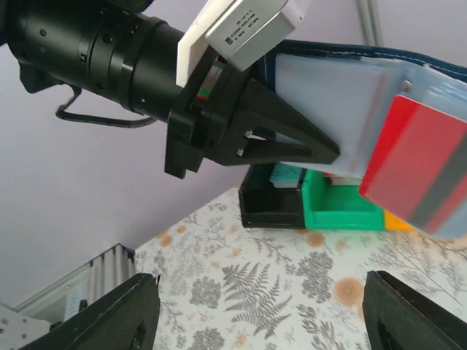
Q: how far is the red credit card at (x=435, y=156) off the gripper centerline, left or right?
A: right 8.2cm
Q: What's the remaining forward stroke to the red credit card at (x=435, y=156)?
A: 7.1cm
